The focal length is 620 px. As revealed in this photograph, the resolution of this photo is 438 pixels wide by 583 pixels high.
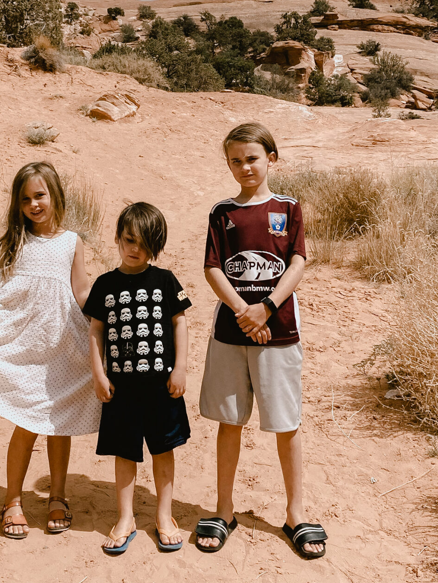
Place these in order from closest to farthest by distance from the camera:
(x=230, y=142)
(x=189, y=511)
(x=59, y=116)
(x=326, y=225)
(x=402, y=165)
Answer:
(x=230, y=142), (x=189, y=511), (x=326, y=225), (x=402, y=165), (x=59, y=116)

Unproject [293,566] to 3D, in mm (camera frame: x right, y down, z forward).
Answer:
(288, 1072, 2704)

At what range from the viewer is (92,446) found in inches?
149

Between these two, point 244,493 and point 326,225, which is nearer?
point 244,493

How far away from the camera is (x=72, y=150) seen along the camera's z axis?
8.99 m

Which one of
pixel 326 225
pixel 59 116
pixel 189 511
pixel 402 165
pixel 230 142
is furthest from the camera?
pixel 59 116

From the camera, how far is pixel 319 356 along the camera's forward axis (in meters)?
4.70

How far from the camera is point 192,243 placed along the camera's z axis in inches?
277

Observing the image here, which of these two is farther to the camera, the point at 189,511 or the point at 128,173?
the point at 128,173

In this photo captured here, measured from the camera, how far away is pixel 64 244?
2.78 metres

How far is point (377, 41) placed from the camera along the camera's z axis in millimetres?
23885

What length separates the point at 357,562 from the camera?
273cm

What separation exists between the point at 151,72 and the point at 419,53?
13.6 meters

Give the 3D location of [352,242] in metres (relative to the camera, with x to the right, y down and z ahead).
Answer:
(1.39, -0.54, 6.64)

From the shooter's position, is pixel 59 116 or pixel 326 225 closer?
pixel 326 225

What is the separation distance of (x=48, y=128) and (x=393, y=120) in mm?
6359

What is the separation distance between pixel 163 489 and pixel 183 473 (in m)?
0.71

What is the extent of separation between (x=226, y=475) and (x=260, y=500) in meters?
0.46

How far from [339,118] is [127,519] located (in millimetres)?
11420

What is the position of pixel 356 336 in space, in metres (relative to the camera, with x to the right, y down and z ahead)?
(1.04, 0.32, 4.95)

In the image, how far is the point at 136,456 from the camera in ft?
8.85

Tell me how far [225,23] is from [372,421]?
22.7 meters

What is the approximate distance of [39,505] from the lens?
310cm
